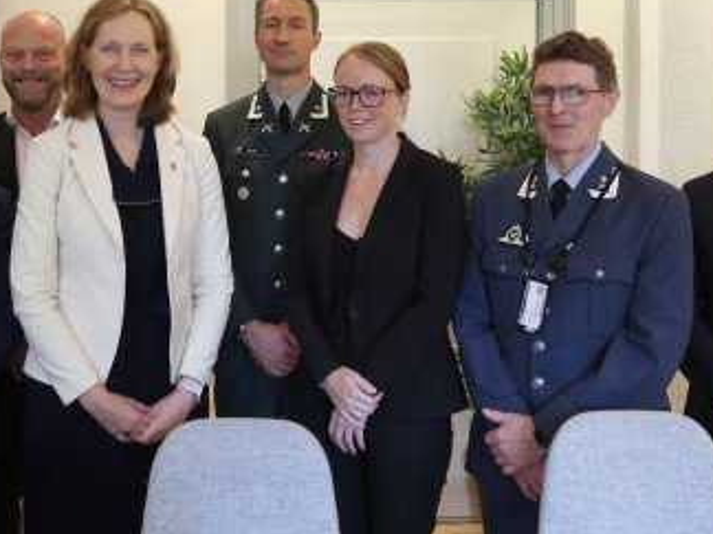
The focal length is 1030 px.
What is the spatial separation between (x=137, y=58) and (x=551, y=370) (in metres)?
1.22

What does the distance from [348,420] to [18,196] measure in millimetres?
1060

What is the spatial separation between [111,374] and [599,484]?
120cm

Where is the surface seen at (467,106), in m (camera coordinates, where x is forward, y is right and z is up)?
(4.51, 0.49, 0.70)

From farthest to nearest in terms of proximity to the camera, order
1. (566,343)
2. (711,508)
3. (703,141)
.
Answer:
(703,141) → (566,343) → (711,508)

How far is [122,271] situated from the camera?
242 centimetres

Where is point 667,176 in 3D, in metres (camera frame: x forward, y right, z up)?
(4.22, 1.28, 0.37)

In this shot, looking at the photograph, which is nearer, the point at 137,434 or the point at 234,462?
the point at 234,462

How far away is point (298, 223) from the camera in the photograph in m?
2.58

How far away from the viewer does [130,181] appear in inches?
98.1

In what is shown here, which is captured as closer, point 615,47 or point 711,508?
point 711,508

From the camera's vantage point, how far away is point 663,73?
421cm

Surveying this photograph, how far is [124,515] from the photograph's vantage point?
249cm

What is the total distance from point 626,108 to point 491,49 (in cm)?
63

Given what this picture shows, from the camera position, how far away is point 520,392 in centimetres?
233

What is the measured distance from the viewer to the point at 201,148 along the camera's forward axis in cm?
259

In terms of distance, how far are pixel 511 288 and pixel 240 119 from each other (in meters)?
1.02

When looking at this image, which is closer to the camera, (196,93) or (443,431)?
(443,431)

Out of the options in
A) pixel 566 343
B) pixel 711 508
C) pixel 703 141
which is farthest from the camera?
pixel 703 141

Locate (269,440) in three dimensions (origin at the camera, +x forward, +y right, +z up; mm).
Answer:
(1812, -153, -307)

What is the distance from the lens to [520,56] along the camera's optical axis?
4.41m

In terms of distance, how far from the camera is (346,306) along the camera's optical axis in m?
2.45

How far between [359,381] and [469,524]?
234 cm
